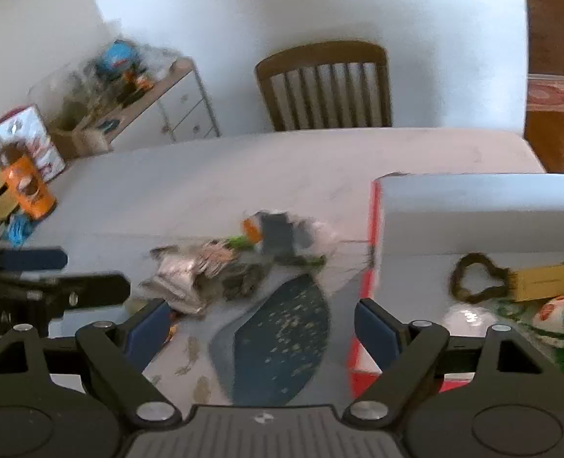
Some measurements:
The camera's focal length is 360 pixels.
| Euclidean the point at (97, 60)–the point at (418, 95) (centimetres) | 124.0 |
| the point at (321, 55) depth from viewpoint (centimetres) | 109.0 |
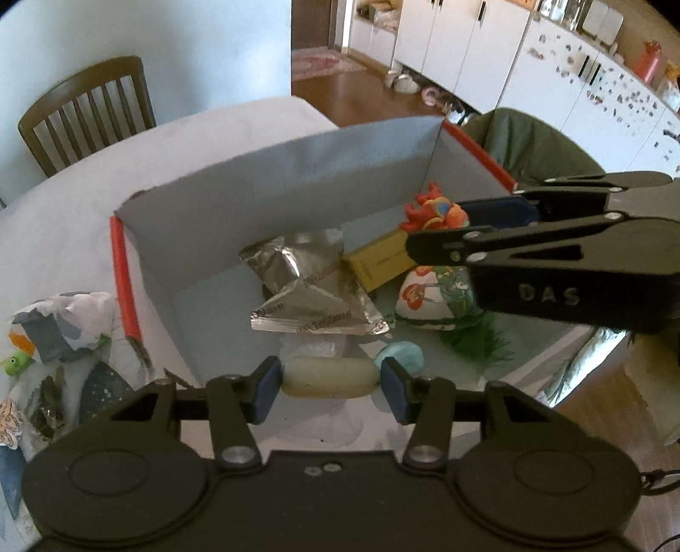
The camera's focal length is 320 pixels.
| Euclidean the point at (357, 299)–the point at (415, 93) (centimetres) | 229.0 |
| the point at (79, 277) depth from viewpoint (centimetres) | 24.9 |
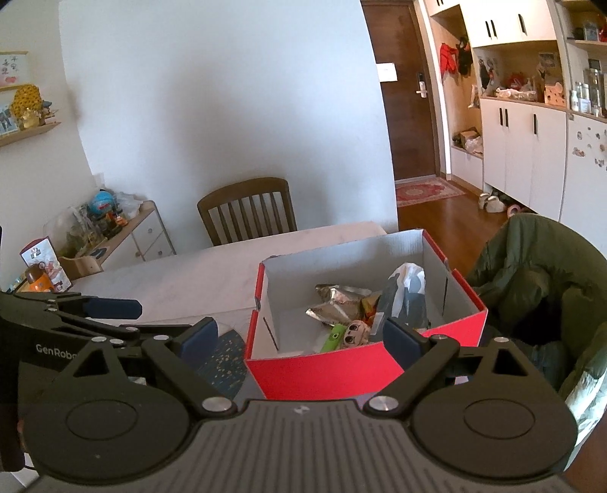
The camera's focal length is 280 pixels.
| Euclidean the point at (376, 94)–the point at (238, 225) (centimetres) | 94.3 |
| the point at (238, 225) depth from viewpoint (centimetres) | 138.0 |
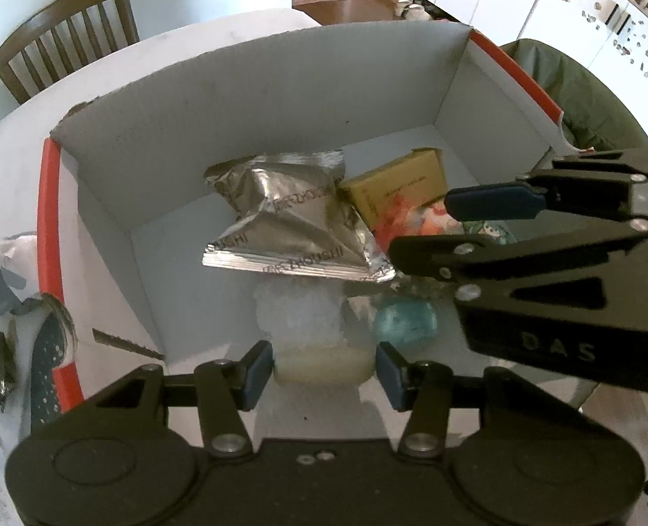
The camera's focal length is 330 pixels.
| Euclidean the point at (452, 467)–the point at (331, 16) (centimetres) | 221.0 |
| the point at (331, 16) depth from viewpoint (centimetres) | 158.2 |
